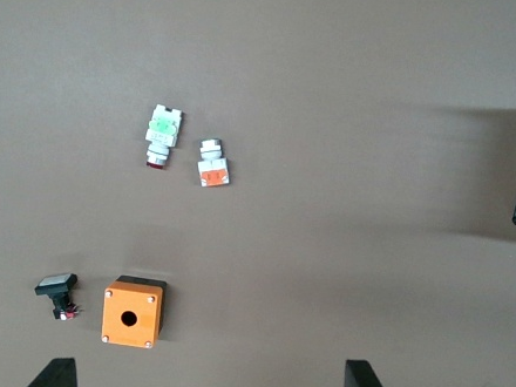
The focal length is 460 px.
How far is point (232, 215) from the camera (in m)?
0.644
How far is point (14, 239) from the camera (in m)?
0.664
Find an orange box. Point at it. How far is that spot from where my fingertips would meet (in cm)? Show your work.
Where the fingertips would meet: at (210, 385), depth ≈ 16.4 cm
Orange box: at (133, 307), depth ≈ 60.6 cm
Ahead = object depth - fingertip depth = 60.6 - 16.4 = 44.2 cm
Right of the fingertips ≈ -13.1 cm
Down from the fingertips ≈ 6.3 cm
Total distance = sqrt(ahead^2 + right^2 + down^2) = sqrt(44.2^2 + (-13.1)^2 + 6.3^2) = 46.5 cm
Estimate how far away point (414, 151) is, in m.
0.620
